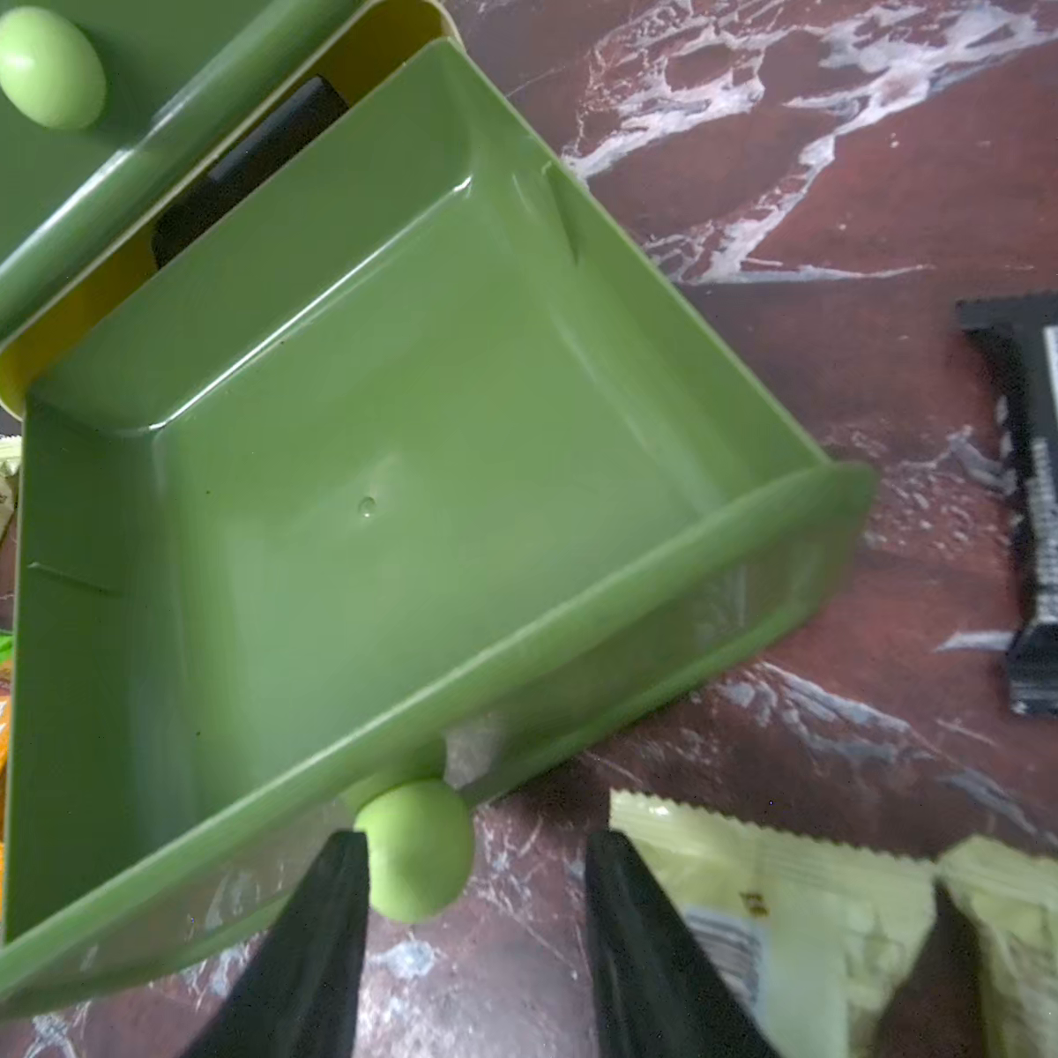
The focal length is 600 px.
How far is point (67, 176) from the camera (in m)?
0.17
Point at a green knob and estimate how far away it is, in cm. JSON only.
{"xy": [48, 68], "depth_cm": 14.6}
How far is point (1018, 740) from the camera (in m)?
0.11
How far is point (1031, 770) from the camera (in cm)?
11.1
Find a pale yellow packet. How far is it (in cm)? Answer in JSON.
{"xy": [807, 916], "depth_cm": 10.3}
